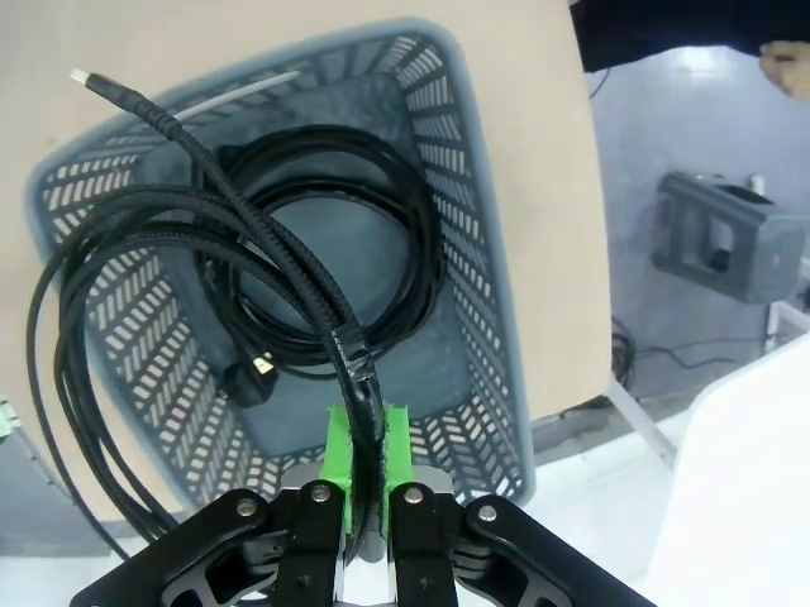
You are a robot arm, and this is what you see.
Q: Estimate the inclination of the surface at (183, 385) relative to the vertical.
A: 2°
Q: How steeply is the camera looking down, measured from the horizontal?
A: 67°
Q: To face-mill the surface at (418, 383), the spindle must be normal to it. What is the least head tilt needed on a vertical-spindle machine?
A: 0°
